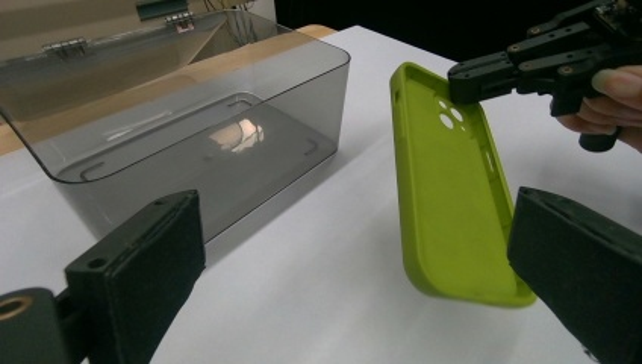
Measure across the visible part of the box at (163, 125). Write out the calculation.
Real span ≈ 27.1 cm
Edge pixels: (11, 125), (339, 125)
Apparent span = 339 − 11 = 328 px
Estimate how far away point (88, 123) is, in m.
0.305
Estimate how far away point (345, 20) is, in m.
1.573
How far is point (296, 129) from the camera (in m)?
0.266
